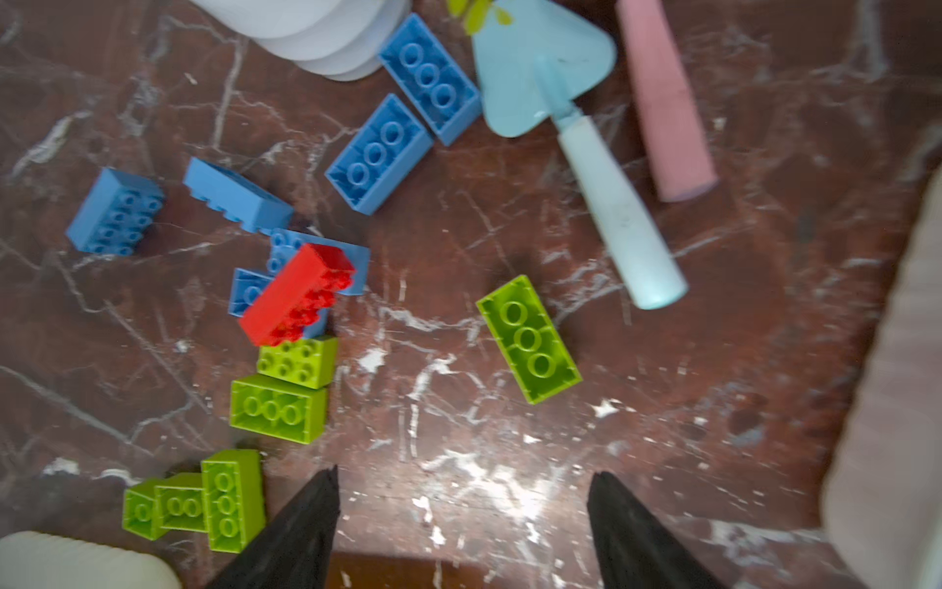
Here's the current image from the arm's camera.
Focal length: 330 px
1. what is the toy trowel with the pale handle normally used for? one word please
digging
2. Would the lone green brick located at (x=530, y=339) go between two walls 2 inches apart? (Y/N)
Y
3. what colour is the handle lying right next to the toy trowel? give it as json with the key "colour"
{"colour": "pink"}
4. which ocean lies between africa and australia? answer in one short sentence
the indian ocean lies between africa and australia.
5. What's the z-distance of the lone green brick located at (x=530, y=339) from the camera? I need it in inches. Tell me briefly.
About 7.6 inches.
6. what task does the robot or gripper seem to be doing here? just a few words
picking up or sorting toy bricks
